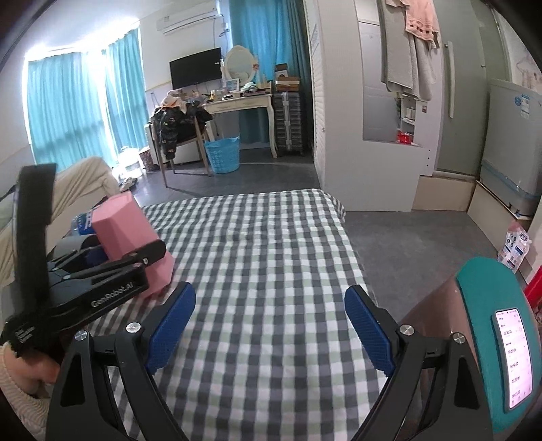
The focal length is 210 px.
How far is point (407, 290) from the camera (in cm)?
73.6
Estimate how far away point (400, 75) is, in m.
0.66
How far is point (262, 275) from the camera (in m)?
0.23
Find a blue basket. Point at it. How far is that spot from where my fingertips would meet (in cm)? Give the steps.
Where the fingertips would meet: pixel (271, 286), depth ≈ 12.9 cm
Blue basket: pixel (223, 152), depth ≈ 184.8 cm
Ahead = object depth − fingertip depth = 184.8 − 12.9 = 171.9 cm
Right of the fingertips ≈ -44.4 cm
Down from the fingertips ≈ -75.5 cm
Distance = √(ahead² + right² + down²) = √(171.9² + (-44.4)² + (-75.5)²) = 192.9 cm
